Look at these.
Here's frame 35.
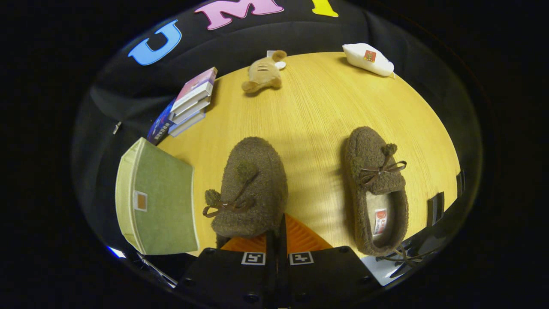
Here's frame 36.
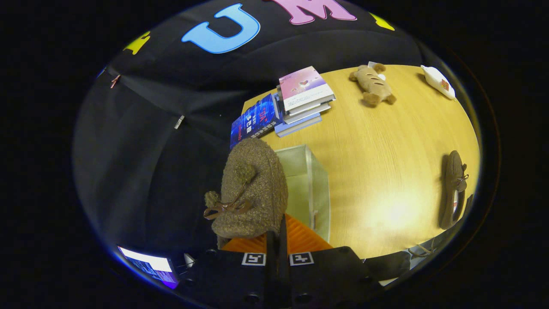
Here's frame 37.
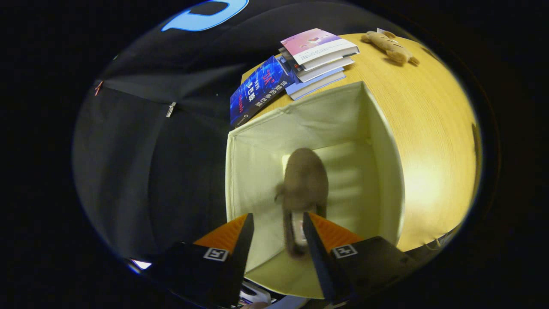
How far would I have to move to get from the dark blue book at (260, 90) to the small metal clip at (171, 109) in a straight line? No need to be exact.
Looks like 0.68 m.
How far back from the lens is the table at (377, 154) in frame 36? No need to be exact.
Looks like 0.31 m.
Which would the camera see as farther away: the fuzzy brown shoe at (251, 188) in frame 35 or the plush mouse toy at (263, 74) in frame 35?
The plush mouse toy, it's more distant.
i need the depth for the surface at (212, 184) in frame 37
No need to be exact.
0.76 m.
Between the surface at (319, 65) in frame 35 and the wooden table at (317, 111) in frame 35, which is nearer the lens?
The wooden table at (317, 111) in frame 35 is closer to the camera.
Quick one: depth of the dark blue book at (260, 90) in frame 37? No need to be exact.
It's 0.36 m away.
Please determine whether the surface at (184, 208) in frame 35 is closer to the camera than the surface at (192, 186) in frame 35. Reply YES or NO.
YES
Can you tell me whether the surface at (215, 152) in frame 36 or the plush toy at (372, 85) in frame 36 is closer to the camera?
The plush toy at (372, 85) in frame 36 is in front.
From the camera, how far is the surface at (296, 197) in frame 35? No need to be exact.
Roughly 0.24 m from the viewpoint.
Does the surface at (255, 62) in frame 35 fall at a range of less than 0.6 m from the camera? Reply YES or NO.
YES
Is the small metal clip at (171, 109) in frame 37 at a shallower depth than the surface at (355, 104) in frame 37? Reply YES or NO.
NO
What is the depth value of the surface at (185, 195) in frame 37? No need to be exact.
0.63 m.
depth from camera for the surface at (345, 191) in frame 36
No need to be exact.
I'd estimate 0.33 m.
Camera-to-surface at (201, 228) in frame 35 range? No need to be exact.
It's roughly 0.27 m from the lens.
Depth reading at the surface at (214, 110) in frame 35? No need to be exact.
Roughly 0.42 m.
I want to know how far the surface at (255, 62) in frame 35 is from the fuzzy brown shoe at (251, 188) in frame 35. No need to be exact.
Roughly 0.51 m in a straight line.
